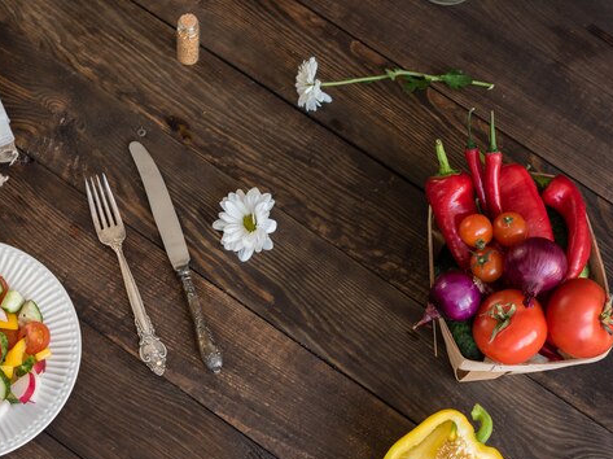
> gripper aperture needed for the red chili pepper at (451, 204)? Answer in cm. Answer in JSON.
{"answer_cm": 3.7}
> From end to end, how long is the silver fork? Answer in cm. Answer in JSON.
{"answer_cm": 19.0}
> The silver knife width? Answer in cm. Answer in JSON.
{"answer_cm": 1.8}
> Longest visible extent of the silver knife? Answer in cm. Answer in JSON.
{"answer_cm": 22.1}
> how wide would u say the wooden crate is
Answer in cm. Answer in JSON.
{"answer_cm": 15.8}
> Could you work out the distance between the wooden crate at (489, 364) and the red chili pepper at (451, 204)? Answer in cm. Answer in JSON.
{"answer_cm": 14.2}
